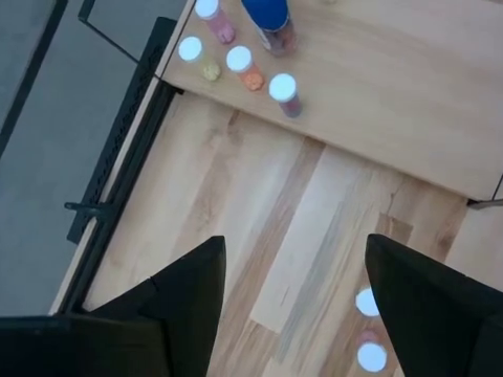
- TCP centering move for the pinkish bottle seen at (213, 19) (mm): left by 67, up by 106
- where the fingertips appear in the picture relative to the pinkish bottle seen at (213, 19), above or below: below
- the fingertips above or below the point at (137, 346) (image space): above
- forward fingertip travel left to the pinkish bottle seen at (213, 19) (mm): 311
